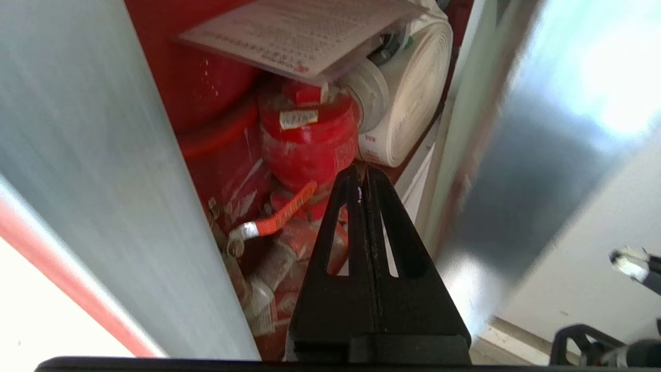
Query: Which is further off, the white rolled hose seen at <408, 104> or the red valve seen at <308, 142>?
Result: white rolled hose
